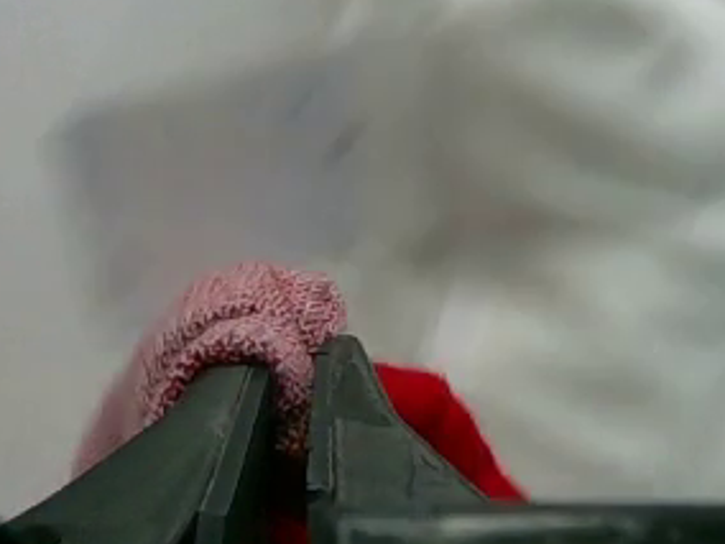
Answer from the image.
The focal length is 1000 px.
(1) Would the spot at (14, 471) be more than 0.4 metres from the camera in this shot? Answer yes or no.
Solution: Yes
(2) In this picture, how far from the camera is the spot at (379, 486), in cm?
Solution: 8.8 centimetres
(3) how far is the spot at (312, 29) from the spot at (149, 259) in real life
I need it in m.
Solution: 0.273 metres
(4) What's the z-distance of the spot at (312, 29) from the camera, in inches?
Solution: 34.2 inches
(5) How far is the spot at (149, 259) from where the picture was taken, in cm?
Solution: 72.4 centimetres
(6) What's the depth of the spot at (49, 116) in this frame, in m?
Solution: 0.603 metres
